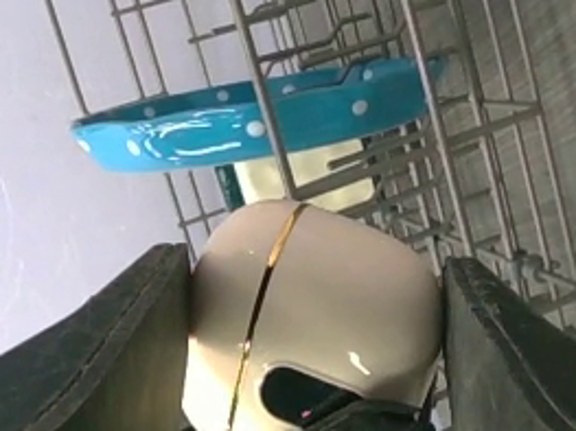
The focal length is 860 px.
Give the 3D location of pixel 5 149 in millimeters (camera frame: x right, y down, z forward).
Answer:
(-263, -62, 810)

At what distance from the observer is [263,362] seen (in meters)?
0.14

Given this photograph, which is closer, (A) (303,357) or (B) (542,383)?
(B) (542,383)

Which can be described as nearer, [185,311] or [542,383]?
[542,383]

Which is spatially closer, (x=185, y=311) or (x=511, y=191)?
(x=185, y=311)

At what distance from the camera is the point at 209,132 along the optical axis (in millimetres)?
356

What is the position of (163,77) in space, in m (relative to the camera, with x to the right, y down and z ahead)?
(-0.122, -0.135, 0.841)

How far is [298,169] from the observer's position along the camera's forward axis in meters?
0.57

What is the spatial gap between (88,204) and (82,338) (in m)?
0.73

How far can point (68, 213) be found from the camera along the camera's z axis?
81.3cm

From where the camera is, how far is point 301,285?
13.8 centimetres

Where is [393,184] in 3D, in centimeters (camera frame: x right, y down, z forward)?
(7.3, -2.2, 59.4)

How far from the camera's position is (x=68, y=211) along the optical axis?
2.669 feet

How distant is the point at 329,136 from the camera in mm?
365

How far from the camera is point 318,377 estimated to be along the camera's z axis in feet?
0.46

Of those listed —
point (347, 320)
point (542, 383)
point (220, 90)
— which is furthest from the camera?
point (220, 90)

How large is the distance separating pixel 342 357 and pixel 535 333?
0.137ft

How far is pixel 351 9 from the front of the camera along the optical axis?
62.5cm

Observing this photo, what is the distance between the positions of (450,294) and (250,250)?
0.03 metres

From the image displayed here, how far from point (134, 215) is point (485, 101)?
43.9 centimetres

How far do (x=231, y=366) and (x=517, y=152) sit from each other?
37.0 centimetres

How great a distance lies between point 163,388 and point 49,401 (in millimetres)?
38

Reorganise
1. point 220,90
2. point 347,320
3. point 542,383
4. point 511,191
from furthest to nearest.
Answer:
point 511,191, point 220,90, point 347,320, point 542,383
